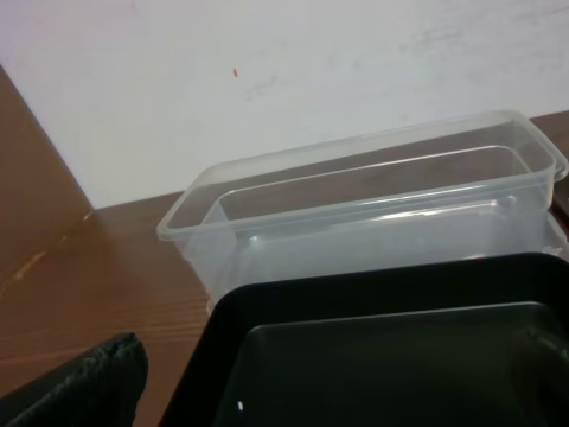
the shallow black rectangular plastic tray located at (526, 278) approach depth from the gripper tips ... 16.2 cm.
sideways alignment to the shallow black rectangular plastic tray located at (526, 278) ... Right by 15.0 cm.
